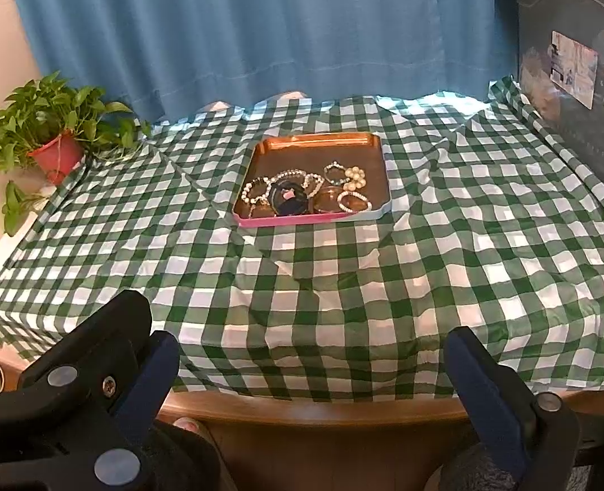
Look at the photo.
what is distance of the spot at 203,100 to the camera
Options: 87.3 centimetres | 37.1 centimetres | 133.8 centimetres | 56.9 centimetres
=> 87.3 centimetres
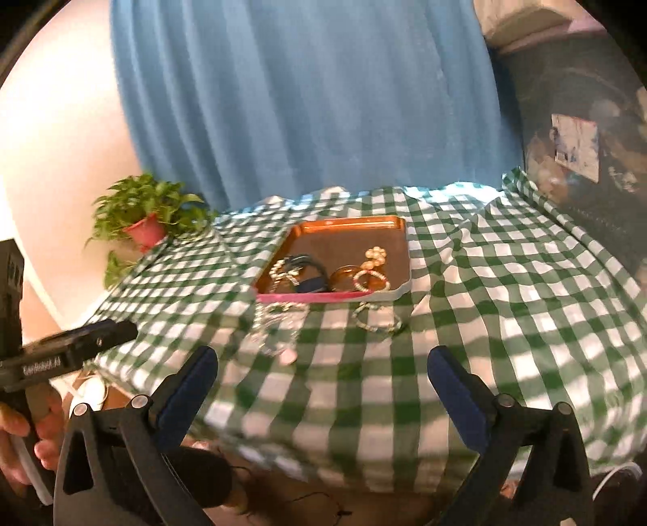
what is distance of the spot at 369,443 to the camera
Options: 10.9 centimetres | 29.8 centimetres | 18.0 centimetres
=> 18.0 centimetres
